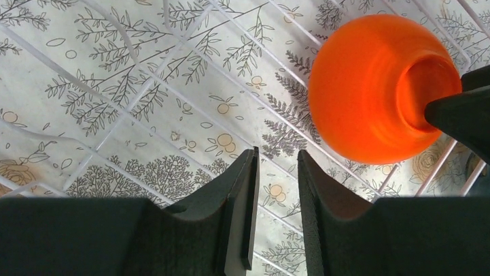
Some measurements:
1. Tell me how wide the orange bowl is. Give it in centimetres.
7.7 centimeters
